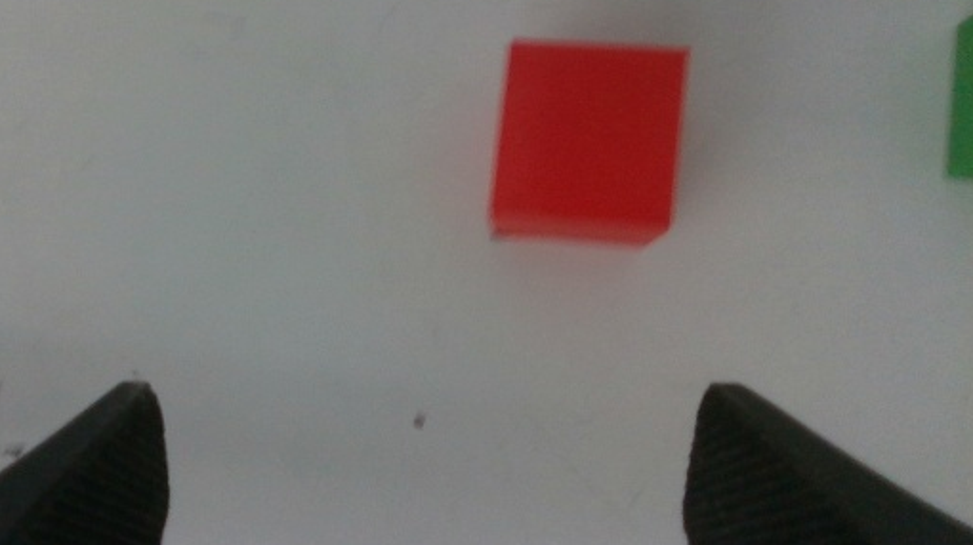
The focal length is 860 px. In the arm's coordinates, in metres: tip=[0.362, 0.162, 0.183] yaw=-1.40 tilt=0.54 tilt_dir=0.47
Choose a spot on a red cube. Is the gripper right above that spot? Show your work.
Red cube: pixel (588, 138)
Where the gripper would land: (486, 399)
Gap right in the picture ~ 0.031 m
Gap up in the picture ~ 0.075 m
Picture right, in the arm's axes = (cos(yaw), sin(yaw)) = (cos(-1.40), sin(-1.40)) = (0.170, -0.985)
Picture up, in the arm's axes = (-sin(yaw), cos(yaw)) = (0.985, 0.170)
Move = gap right * picture right + gap up * picture up = 0.031 * (0.170, -0.985) + 0.075 * (0.985, 0.170) = (0.079, -0.018) m
Target = tip + move = (0.362, 0.162) + (0.079, -0.018) = (0.441, 0.144) m
Length of the move = sqrt(0.079**2 + (-0.018)**2) = 0.081 m
Lined up (within 0.02 m)? 0.081 >= 0.02, so no
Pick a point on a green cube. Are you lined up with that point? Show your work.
Green cube: pixel (972, 96)
Where the gripper would land: (486, 399)
Gap right in the picture ~ 0.149 m
Gap up in the picture ~ 0.094 m
Picture right, in the arm's axes = (cos(yaw), sin(yaw)) = (cos(-1.40), sin(-1.40)) = (0.170, -0.985)
Picture up, in the arm's axes = (-sin(yaw), cos(yaw)) = (0.985, 0.170)
Move = gap right * picture right + gap up * picture up = 0.149 * (0.170, -0.985) + 0.094 * (0.985, 0.170) = (0.118, -0.131) m
Target = tip + move = (0.362, 0.162) + (0.118, -0.131) = (0.480, 0.031) m
Length of the move = sqrt(0.118**2 + (-0.131)**2) = 0.176 m
Lined up (within 0.02 m)? 0.176 >= 0.02, so no
